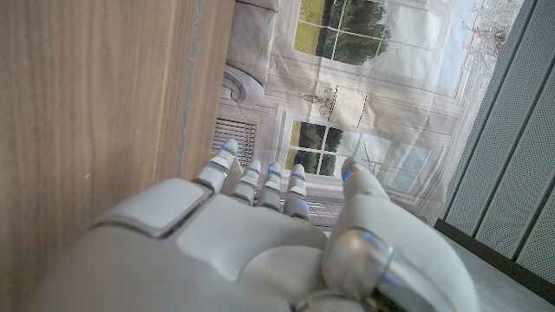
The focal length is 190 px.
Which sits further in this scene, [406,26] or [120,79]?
[406,26]

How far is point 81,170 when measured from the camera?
0.155 metres

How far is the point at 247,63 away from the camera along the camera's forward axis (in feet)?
1.934

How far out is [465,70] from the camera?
0.623 m

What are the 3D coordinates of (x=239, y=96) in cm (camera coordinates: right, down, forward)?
(-13.1, -19.4, 61.1)

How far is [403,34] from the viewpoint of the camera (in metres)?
0.559

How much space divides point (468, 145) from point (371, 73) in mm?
1269

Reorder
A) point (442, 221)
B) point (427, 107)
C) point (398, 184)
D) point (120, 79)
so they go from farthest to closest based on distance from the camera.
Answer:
point (442, 221) > point (398, 184) > point (427, 107) > point (120, 79)

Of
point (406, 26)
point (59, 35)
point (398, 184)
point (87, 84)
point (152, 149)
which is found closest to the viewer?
point (59, 35)

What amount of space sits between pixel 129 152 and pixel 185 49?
17.1 centimetres

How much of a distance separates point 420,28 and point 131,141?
2.424 feet

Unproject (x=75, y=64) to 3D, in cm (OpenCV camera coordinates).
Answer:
(-14.2, -6.3, 13.4)

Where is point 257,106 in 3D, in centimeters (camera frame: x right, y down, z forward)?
(-7.5, -17.0, 62.6)

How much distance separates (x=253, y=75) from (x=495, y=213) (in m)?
1.540

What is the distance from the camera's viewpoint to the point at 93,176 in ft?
0.552

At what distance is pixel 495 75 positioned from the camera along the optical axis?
4.169 feet

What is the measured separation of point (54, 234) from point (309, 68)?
2.020 ft

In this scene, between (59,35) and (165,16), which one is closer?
(59,35)

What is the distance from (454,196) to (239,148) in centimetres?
156.5

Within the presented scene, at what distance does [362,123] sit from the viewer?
667mm

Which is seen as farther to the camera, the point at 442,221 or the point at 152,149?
the point at 442,221

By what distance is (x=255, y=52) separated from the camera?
0.583 metres

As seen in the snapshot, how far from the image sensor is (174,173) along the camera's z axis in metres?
0.349
